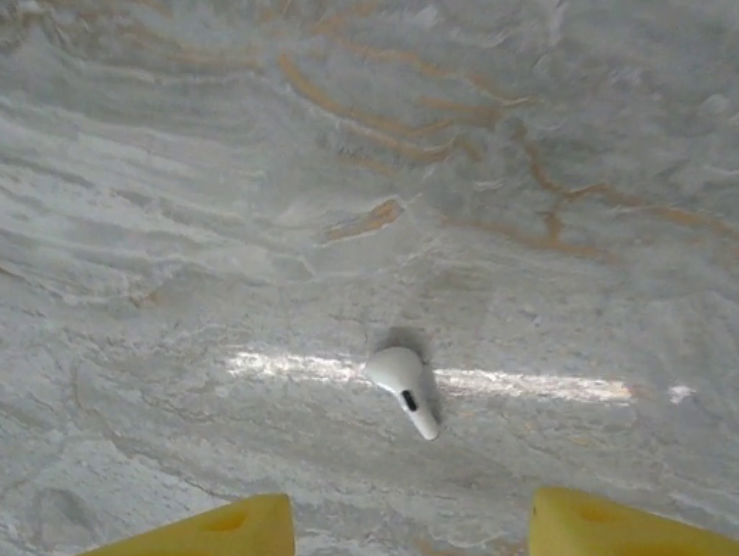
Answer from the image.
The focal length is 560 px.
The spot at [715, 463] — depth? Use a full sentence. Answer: The camera's distance to the spot at [715, 463] comes out to 15.5 cm.
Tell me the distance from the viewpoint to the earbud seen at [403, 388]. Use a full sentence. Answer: The earbud seen at [403, 388] is at a depth of 17.3 cm.
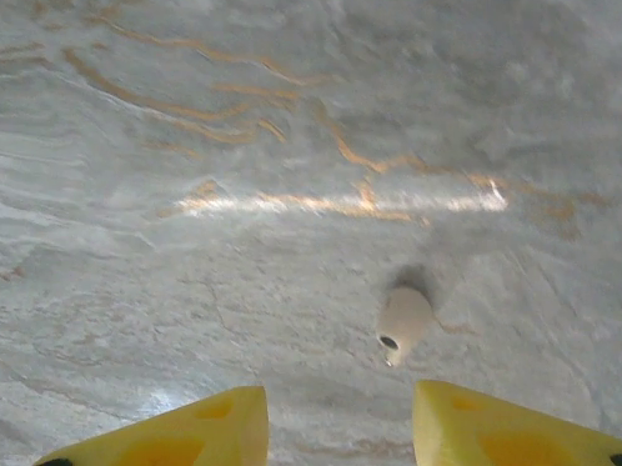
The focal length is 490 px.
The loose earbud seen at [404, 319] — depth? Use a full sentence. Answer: The camera's distance to the loose earbud seen at [404, 319] comes out to 14.5 cm.
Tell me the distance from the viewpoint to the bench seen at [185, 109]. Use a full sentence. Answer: The bench seen at [185, 109] is at a depth of 13.0 cm.
